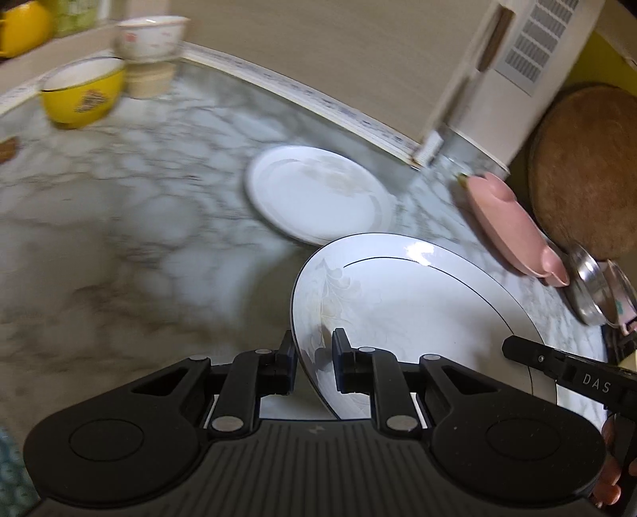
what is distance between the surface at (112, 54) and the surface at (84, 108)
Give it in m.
0.168 m
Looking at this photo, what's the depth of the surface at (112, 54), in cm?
30.1 cm
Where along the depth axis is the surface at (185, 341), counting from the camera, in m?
0.183 m
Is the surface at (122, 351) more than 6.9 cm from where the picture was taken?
Yes
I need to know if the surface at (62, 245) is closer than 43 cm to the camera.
Yes
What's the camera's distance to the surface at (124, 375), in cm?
15.5 cm
